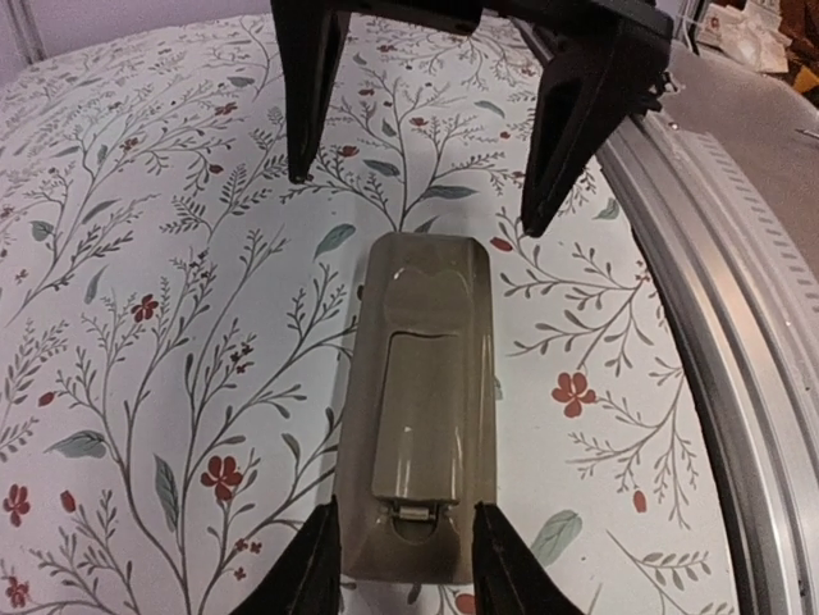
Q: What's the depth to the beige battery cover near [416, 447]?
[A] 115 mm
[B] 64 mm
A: A
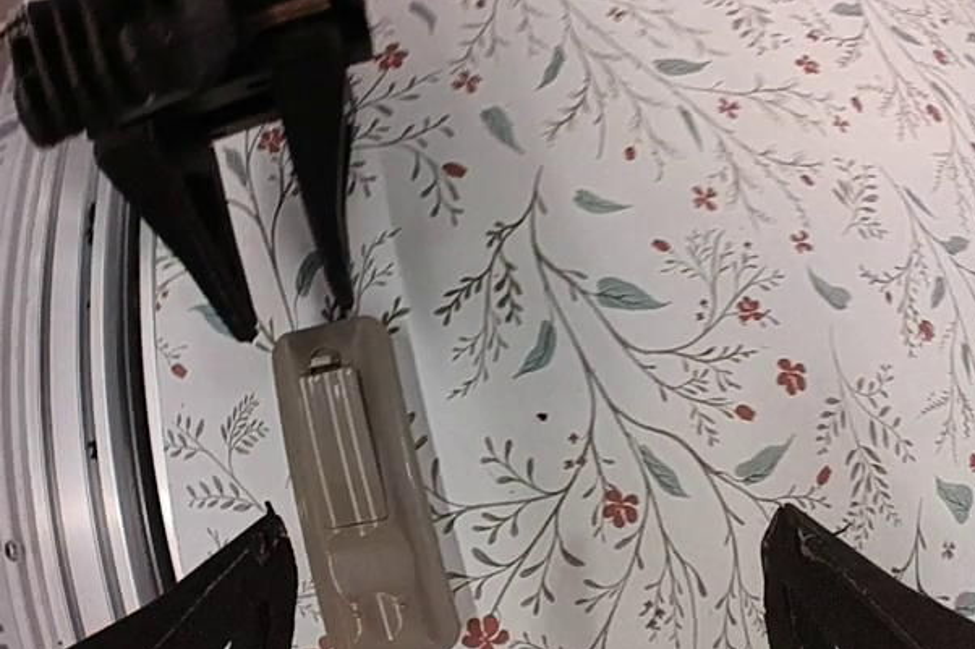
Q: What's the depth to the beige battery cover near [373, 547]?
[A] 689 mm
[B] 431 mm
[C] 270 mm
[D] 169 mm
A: D
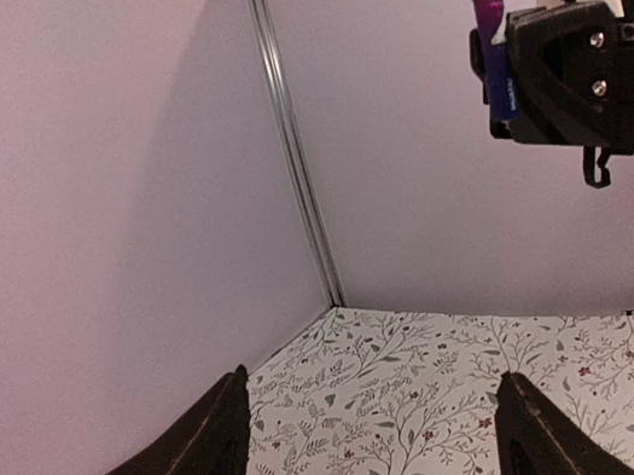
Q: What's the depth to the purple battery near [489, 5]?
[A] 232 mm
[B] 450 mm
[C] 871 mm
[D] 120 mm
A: D
